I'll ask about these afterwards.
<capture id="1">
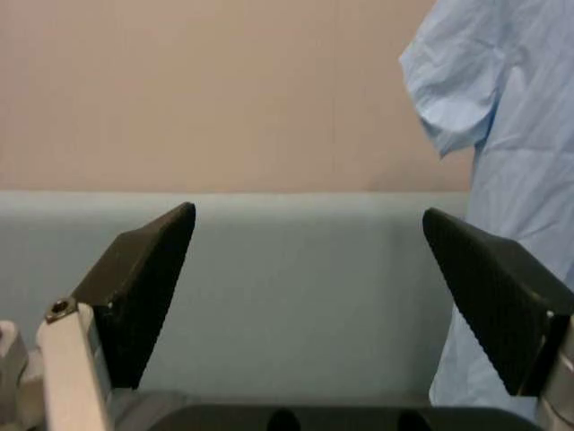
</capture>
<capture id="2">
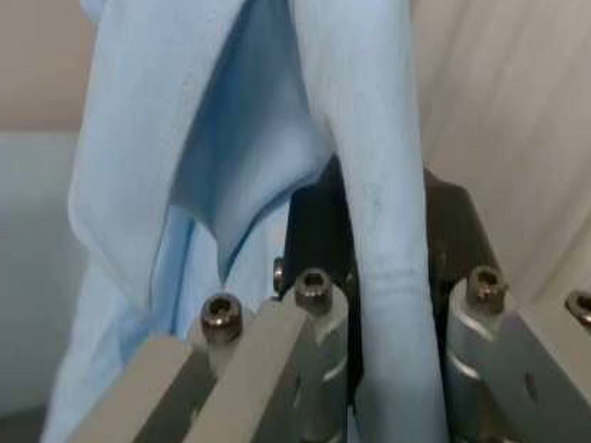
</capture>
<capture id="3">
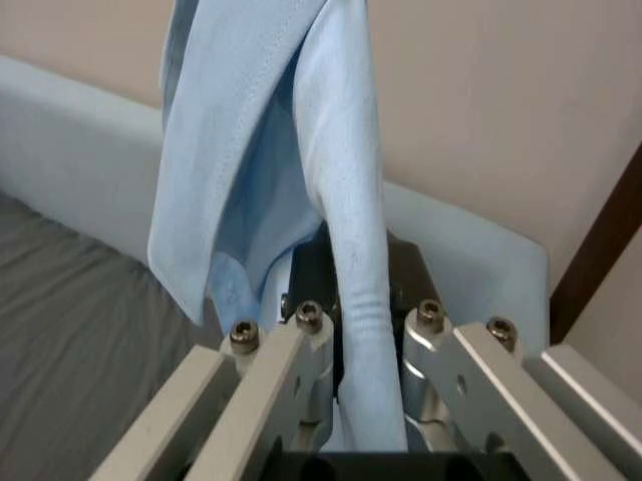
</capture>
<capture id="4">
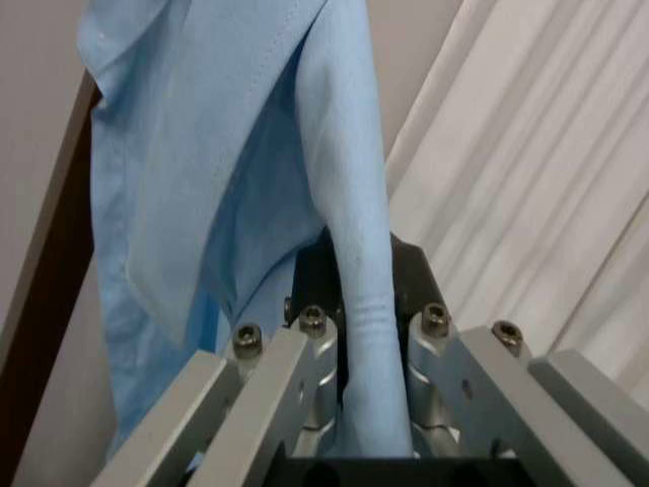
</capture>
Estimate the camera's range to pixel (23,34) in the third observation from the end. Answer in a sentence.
The camera is separated from pixel (23,34) in the third observation from the end by 61.9 centimetres.

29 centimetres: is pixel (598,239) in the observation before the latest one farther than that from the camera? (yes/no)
yes

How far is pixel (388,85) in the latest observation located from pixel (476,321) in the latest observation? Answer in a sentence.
Taking depth into account, pixel (388,85) in the latest observation and pixel (476,321) in the latest observation are 31.3 centimetres apart.

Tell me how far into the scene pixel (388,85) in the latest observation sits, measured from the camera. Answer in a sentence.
The camera sees pixel (388,85) in the latest observation at a depth of 54.7 centimetres.

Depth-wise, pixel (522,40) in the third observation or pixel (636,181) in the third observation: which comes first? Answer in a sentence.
Between pixel (636,181) in the third observation and pixel (522,40) in the third observation, the nearer to the camera turns out to be pixel (636,181) in the third observation.

